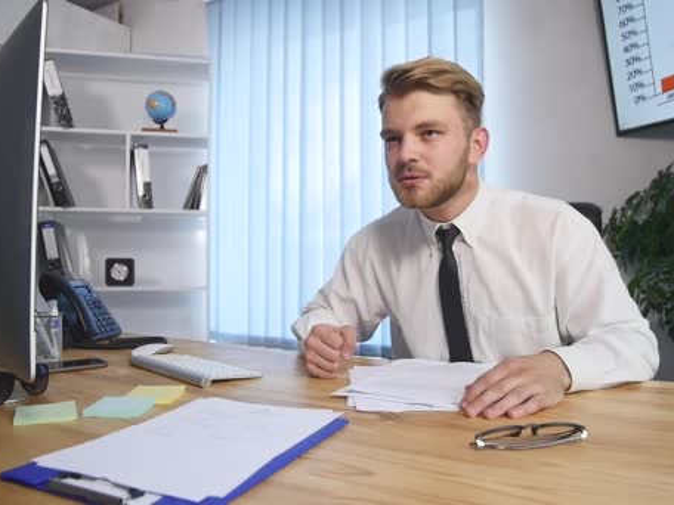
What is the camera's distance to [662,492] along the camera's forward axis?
17.0 inches

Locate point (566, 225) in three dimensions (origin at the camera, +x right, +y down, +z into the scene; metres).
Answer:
(0.50, -0.06, 1.14)

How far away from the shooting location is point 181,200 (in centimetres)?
308

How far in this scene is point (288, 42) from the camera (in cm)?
310

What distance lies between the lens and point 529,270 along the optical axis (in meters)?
1.16

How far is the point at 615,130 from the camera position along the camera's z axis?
7.40 feet

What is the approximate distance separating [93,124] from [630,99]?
274cm

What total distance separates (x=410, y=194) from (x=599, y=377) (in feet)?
1.84

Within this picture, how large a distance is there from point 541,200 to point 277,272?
2.10m

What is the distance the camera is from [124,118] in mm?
3100

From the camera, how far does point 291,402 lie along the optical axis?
747mm

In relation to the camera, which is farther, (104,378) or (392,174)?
(392,174)

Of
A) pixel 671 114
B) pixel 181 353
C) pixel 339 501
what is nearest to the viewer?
pixel 339 501

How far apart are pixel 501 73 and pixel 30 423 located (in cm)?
249

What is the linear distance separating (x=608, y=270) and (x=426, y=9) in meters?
2.05

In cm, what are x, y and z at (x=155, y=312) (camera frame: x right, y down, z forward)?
(-105, 35, 310)

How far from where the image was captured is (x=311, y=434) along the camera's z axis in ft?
1.85

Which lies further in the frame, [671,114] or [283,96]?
[283,96]

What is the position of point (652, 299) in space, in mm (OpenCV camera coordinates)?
(1039, 153, 1735)

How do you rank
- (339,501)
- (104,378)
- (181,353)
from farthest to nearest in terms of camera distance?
(181,353) → (104,378) → (339,501)

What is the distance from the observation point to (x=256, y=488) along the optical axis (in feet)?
1.48

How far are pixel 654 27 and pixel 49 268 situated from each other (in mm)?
2256

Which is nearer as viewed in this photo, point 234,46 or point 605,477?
point 605,477
